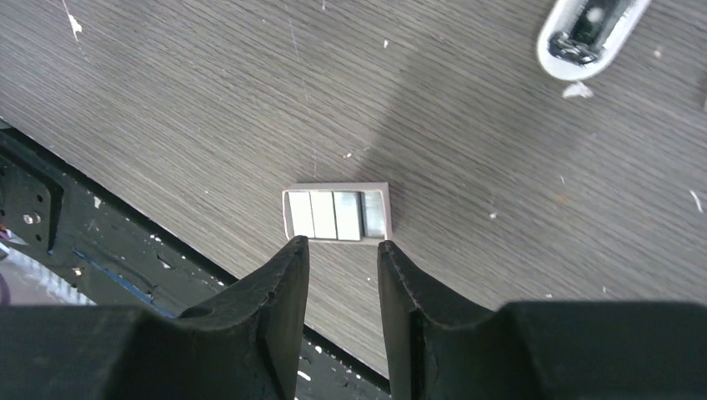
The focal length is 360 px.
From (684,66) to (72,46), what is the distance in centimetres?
31.6

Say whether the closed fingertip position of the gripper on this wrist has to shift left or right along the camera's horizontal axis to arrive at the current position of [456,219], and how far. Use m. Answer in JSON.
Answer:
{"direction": "right", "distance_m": 0.056}

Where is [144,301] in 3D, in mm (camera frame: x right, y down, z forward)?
(-161, 76, 281)

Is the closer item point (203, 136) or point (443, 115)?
point (443, 115)

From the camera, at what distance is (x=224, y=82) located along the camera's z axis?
0.648 feet

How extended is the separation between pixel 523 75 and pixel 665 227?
88 mm

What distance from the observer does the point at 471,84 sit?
0.515 feet

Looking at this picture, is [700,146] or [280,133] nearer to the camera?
[700,146]

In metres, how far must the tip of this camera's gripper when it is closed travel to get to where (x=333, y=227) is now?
0.042

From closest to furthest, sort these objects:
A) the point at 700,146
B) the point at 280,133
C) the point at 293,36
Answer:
1. the point at 700,146
2. the point at 293,36
3. the point at 280,133

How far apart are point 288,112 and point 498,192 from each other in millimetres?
113

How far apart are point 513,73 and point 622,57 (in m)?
0.038

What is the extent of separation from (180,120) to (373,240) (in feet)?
0.449

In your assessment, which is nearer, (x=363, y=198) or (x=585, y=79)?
(x=585, y=79)

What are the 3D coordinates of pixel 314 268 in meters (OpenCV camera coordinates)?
(-0.021, 0.039, 0.219)

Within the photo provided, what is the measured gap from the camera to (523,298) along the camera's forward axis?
18.1 centimetres

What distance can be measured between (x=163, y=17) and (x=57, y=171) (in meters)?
0.159

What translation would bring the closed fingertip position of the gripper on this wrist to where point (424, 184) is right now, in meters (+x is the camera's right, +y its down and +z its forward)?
(0.040, -0.028, 0.030)

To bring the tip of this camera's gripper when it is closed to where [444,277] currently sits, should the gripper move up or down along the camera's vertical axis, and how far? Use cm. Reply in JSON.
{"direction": "down", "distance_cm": 2.1}

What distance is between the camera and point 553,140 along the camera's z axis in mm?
153

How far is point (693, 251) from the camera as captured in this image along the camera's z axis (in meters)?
0.150

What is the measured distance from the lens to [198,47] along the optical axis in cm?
19.6

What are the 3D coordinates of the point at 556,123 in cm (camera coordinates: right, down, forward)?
(8.8, -3.4, 15.1)

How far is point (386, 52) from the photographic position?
0.164 m

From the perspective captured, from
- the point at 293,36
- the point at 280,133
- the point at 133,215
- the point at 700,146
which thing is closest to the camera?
the point at 700,146

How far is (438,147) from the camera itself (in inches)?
6.73

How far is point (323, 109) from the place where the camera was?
18.4 cm
